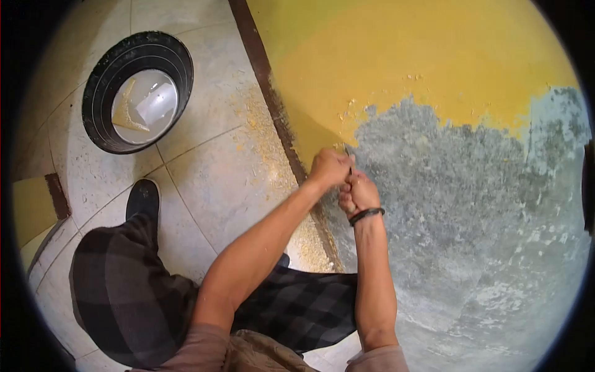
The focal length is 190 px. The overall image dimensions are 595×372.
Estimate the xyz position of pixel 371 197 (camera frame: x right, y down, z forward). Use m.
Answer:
(0.115, 0.018, 0.319)

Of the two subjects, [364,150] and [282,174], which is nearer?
[364,150]

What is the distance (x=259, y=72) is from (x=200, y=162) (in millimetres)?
338

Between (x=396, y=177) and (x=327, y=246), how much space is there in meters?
0.506

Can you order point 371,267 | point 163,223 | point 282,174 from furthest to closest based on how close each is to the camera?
point 282,174 > point 163,223 > point 371,267

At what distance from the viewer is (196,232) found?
1.631 ft

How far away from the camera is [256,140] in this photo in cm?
58.5

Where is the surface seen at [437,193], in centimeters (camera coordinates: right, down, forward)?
(25.7, 1.3, 30.6)

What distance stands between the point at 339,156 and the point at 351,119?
8.5 cm

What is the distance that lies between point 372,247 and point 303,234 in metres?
0.463

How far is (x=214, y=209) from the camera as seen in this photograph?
52.8 cm

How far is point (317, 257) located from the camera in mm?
817

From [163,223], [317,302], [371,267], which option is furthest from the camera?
[163,223]

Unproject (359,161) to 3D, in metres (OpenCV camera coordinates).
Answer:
(0.126, -0.060, 0.432)

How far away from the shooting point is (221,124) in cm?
50.9

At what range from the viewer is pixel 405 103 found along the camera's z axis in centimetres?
27.4

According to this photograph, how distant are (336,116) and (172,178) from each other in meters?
0.463

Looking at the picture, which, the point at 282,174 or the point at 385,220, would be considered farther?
the point at 282,174

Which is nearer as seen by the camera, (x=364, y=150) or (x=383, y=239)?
(x=383, y=239)

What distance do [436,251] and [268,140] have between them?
23.34 inches

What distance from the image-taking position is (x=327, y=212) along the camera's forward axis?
65.4 cm

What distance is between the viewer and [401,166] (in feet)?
1.138

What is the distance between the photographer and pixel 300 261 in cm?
75.8
